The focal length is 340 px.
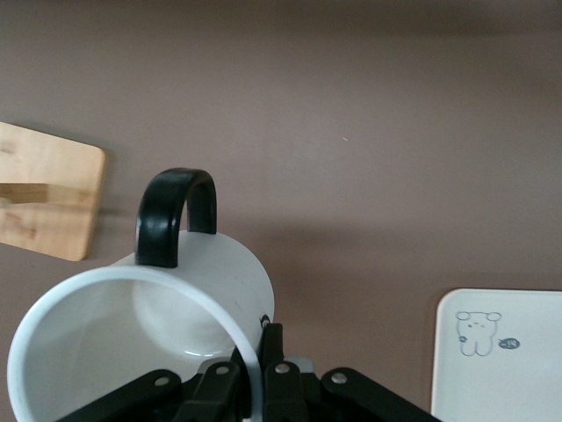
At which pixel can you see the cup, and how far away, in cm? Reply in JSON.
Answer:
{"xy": [140, 343], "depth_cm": 18.9}

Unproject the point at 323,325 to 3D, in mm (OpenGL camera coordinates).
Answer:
(55, -152, -467)

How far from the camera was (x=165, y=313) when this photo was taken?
0.20m

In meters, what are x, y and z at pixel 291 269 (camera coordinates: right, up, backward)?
(0.010, -0.074, -0.462)

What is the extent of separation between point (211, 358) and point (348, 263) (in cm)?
28.5

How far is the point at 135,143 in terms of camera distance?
453 millimetres

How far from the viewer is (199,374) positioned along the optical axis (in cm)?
12.3

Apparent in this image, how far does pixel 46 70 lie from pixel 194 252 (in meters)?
0.46

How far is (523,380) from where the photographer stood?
464 mm

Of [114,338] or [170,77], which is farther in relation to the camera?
[170,77]

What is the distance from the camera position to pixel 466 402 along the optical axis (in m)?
0.47

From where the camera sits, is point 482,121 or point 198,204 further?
point 482,121

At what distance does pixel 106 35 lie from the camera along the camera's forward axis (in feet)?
1.45

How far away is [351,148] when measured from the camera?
44.5 centimetres

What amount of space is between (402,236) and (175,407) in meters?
0.40

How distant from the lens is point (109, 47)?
1.455ft

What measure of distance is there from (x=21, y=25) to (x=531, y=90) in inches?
26.28

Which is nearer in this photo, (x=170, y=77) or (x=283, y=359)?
(x=283, y=359)
